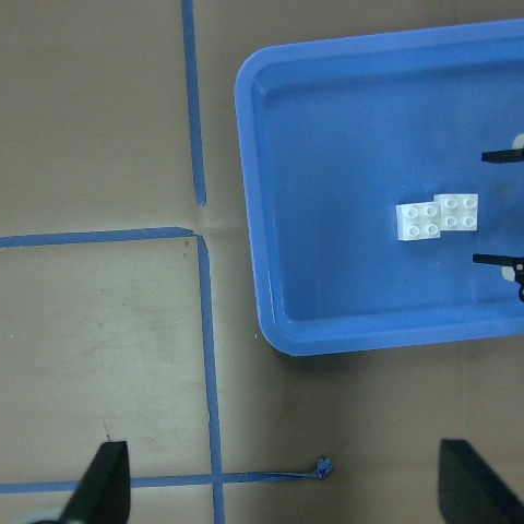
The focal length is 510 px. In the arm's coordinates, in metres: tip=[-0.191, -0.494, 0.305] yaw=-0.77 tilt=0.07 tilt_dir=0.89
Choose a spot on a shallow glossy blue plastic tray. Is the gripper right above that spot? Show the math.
Shallow glossy blue plastic tray: pixel (359, 126)
Spot straight below the gripper: (266, 314)
Offset right in the image ≈ 0.088 m
Offset up in the image ≈ 0.166 m
Image right, in the arm's axes = (cos(yaw), sin(yaw)) = (cos(-0.77), sin(-0.77)) = (0.718, -0.696)
Image up, in the arm's axes = (-sin(yaw), cos(yaw)) = (0.696, 0.718)
Move = offset right × image right + offset up × image up = 0.088 × (0.718, -0.696) + 0.166 × (0.696, 0.718) = (0.179, 0.058) m
Target = tip + move = (-0.191, -0.494) + (0.179, 0.058) = (-0.012, -0.436) m
Distance to move = √(0.179² + 0.058²) = 0.188 m
Lined up (within 0.02 m)? 0.188 ≥ 0.02, so no
